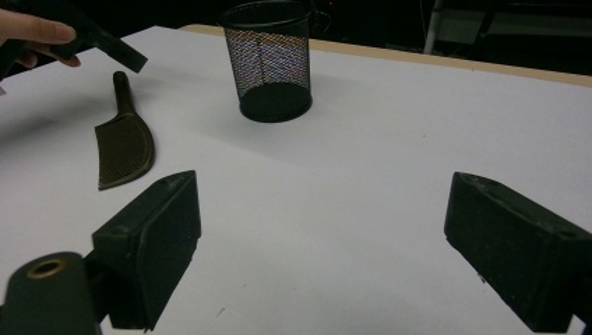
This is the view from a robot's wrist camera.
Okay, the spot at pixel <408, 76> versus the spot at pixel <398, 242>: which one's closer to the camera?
spot at pixel <398, 242>

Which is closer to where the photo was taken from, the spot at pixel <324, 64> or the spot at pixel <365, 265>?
spot at pixel <365, 265>

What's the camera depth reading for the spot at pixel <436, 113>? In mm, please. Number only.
311

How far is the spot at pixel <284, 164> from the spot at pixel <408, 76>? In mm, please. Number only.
218

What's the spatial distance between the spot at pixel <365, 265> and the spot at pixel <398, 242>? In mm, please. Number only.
29

